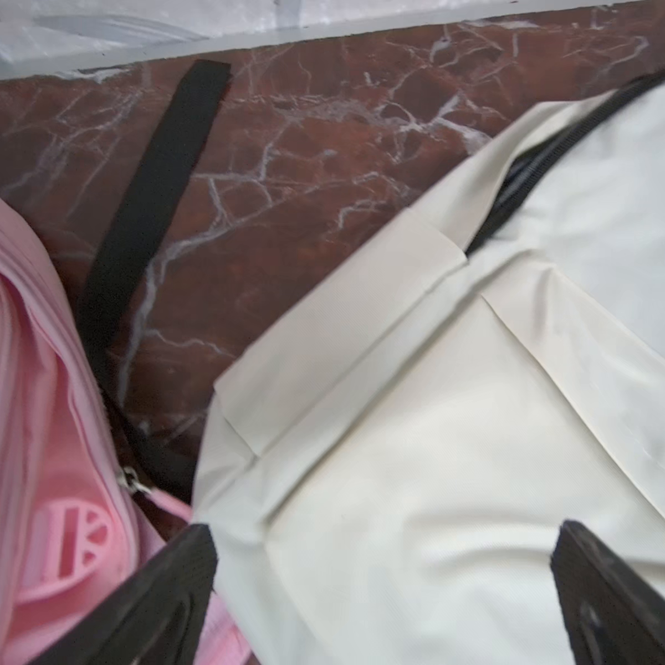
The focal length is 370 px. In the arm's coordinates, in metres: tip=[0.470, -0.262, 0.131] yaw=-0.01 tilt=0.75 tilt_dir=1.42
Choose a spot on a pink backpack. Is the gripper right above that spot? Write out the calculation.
Pink backpack: pixel (3, 532)
Spot straight below the gripper: (363, 501)
Error right in the image ~ -0.142 m
Error up in the image ~ -0.008 m
Image right, in the arm's axes = (cos(yaw), sin(yaw)) = (cos(-0.01), sin(-0.01)) = (1.000, -0.010)
Image up, in the arm's axes = (-sin(yaw), cos(yaw)) = (0.010, 1.000)
Move = error right * image right + error up * image up = -0.142 * (1.000, -0.010) + (-0.008) * (0.010, 1.000) = (-0.142, -0.007) m
New position = tip + move = (0.470, -0.262) + (-0.142, -0.007) = (0.328, -0.269) m
Distance to move = sqrt((-0.142)**2 + (-0.007)**2) = 0.142 m
Lined up (within 0.02 m)? 0.142 >= 0.02, so no
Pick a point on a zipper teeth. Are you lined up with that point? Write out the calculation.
Zipper teeth: pixel (516, 190)
Spot straight below the gripper: (363, 501)
Error right in the image ~ 0.091 m
Error up in the image ~ 0.161 m
Image right, in the arm's axes = (cos(yaw), sin(yaw)) = (cos(-0.01), sin(-0.01)) = (1.000, -0.010)
Image up, in the arm's axes = (-sin(yaw), cos(yaw)) = (0.010, 1.000)
Move = error right * image right + error up * image up = 0.091 * (1.000, -0.010) + 0.161 * (0.010, 1.000) = (0.093, 0.160) m
New position = tip + move = (0.470, -0.262) + (0.093, 0.160) = (0.563, -0.102) m
Distance to move = sqrt(0.093**2 + 0.160**2) = 0.185 m
Lined up (within 0.02 m)? 0.185 >= 0.02, so no
